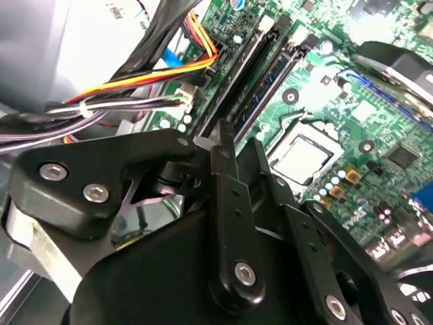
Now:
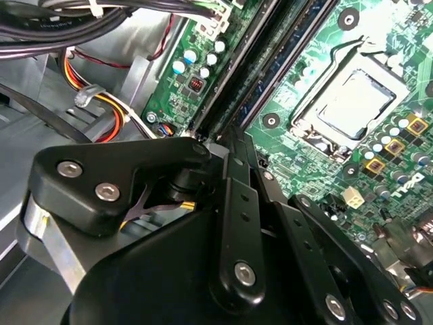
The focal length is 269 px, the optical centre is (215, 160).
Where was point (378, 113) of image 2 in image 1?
[321, 166]
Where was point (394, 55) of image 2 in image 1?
[329, 123]
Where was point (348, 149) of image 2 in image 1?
[299, 192]
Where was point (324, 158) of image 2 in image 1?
hidden
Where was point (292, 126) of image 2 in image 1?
hidden
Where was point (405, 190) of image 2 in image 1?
[352, 223]
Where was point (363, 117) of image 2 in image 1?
[309, 168]
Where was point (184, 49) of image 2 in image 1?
[160, 117]
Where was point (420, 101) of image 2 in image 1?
[356, 155]
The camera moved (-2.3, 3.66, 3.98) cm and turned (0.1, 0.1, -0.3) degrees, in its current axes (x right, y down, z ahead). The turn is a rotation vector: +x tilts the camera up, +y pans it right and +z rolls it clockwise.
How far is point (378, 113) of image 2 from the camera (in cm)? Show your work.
Same point in image 1: (321, 166)
Lens distortion: small
Corrected for the turn = (321, 166) rotated by (-0.1, -0.1, 0.3) degrees = (320, 167)
Disparity in x = 320 - 378 = -58 px
Pixels from centre = 320 - 215 = 105 px
Depth = (focal length · move right - pixels from centre · move ahead) / disparity = (269 · (-2.3) - 105 · 3.98) / (-58) = (-618.7 - 417.9) / (-58) = -1036.6 / (-58) = 17.9 cm
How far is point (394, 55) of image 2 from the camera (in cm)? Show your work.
Same point in image 1: (329, 123)
Lens distortion: small
Corrected for the turn = (329, 123) rotated by (-0.1, -0.1, 0.3) degrees = (329, 124)
Disparity in y = 124 - 55 = 69 px
Pixels from centre = 124 - 160 = -36 px
Depth = (focal length · move down - pixels from centre · move ahead) / disparity = (269 · 3.66 - (-36) · 3.98) / 69 = (984.54 - (-143.28)) / 69 = 1127.82 / 69 = 16.3 cm
